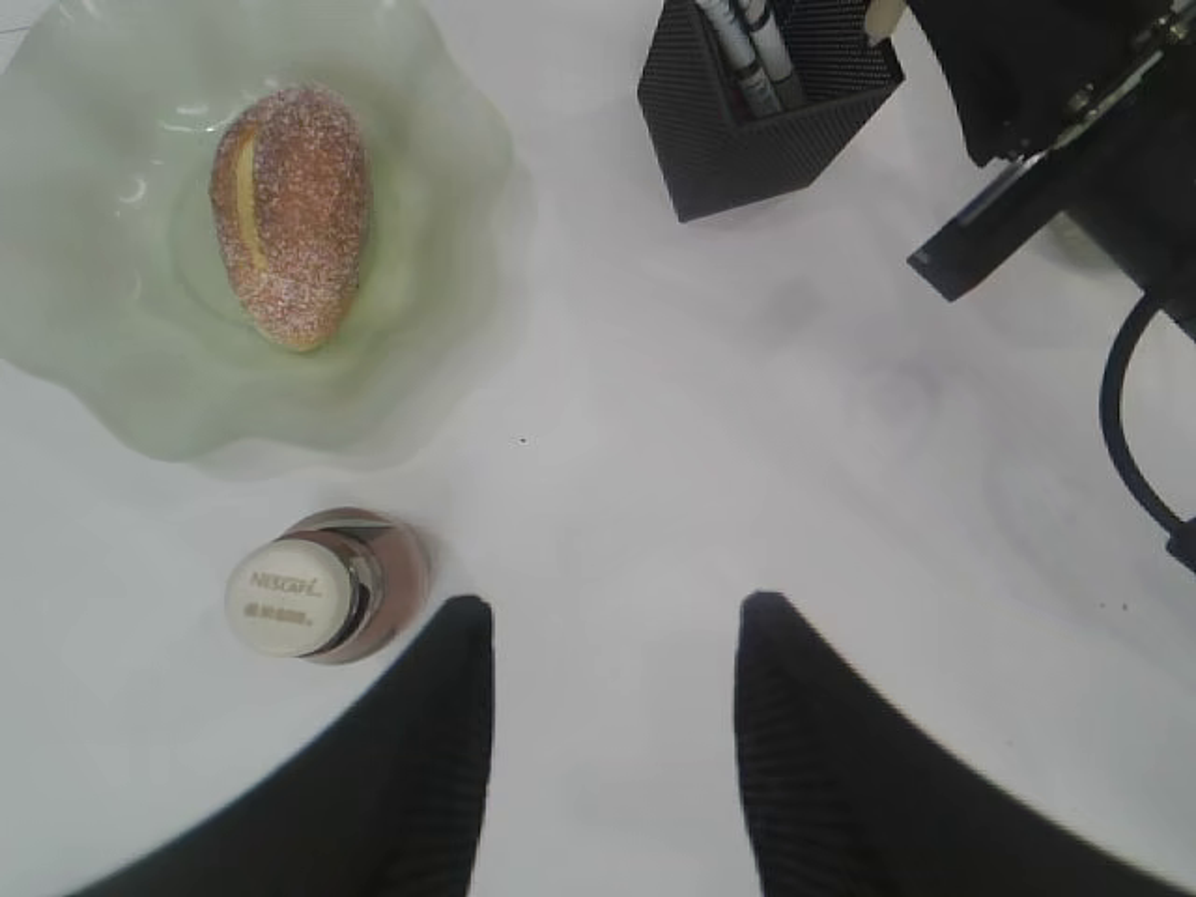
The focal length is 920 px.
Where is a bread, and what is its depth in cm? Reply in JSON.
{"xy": [288, 191], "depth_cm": 36.9}
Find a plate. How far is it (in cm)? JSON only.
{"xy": [122, 92], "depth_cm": 40.8}
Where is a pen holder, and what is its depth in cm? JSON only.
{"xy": [724, 159], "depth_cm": 37.8}
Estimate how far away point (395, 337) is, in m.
0.421
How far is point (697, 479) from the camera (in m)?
0.440
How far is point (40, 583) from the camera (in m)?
0.403
